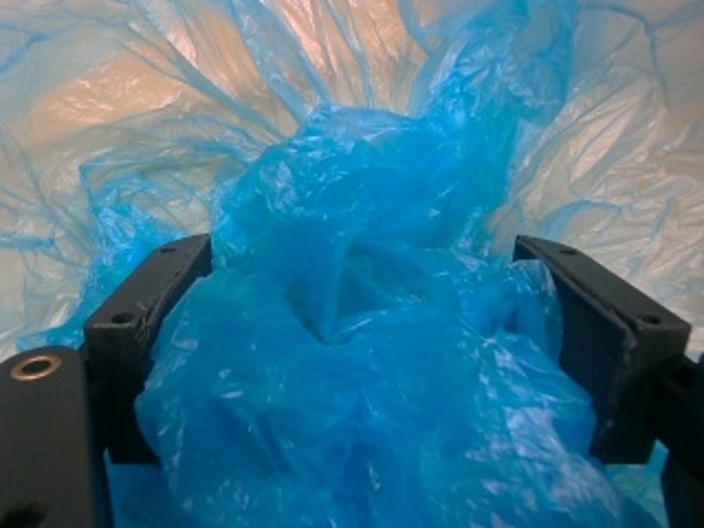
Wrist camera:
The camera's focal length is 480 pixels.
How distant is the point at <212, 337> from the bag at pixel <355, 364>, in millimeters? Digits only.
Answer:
23
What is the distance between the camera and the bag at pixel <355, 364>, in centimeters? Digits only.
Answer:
7.3
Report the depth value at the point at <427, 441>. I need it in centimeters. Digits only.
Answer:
6.5
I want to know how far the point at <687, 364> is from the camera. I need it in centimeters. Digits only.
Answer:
7.4
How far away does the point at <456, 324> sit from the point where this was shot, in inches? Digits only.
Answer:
3.1
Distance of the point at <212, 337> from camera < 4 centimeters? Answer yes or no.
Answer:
No
